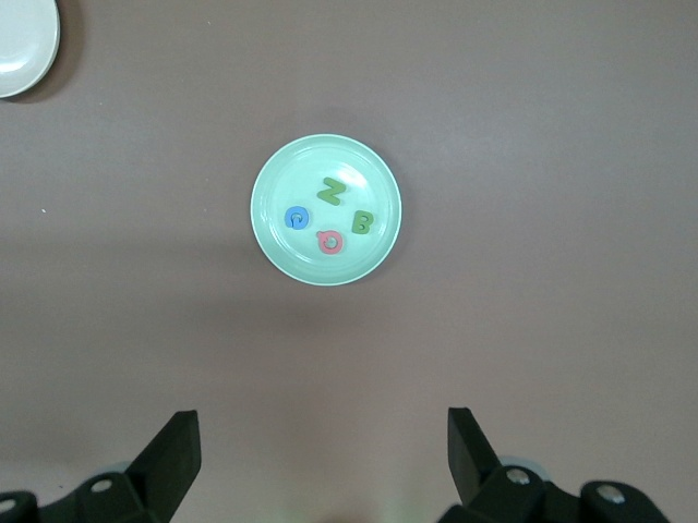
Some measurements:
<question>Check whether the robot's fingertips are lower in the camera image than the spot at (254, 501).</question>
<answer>No.</answer>
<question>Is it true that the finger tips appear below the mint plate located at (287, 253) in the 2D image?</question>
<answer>Yes.</answer>
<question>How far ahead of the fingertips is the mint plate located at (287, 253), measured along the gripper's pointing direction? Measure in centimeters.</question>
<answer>About 42.4 cm.</answer>
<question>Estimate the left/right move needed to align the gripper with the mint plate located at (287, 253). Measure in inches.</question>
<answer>2.9 in left.</answer>
